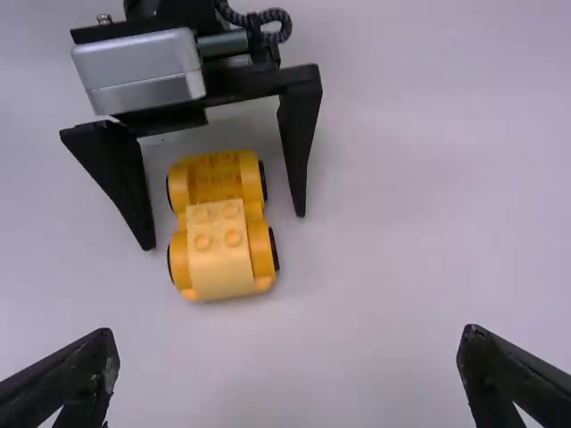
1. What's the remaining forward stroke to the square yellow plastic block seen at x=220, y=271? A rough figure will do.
8 centimeters.
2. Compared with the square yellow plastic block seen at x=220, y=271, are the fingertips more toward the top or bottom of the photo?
Bottom.
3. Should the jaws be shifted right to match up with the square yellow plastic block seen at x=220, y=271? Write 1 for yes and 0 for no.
0
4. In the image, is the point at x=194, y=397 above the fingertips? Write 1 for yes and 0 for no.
0.
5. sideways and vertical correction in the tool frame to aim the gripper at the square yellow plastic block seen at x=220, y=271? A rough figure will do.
Left: 4 centimeters and down: 3 centimeters.
